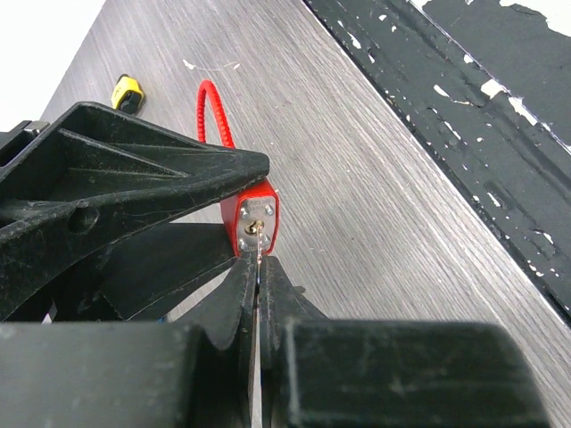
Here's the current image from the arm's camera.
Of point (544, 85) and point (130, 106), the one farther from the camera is point (130, 106).
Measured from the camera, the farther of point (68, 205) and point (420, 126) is point (420, 126).
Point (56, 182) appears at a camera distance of 129 millimeters.
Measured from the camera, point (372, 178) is 323 millimeters away.
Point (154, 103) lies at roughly 522 millimeters from the camera.
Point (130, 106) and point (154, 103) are 40 millimeters apart.
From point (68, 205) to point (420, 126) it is 267 millimeters.
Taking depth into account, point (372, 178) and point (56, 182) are 246 millimeters apart.
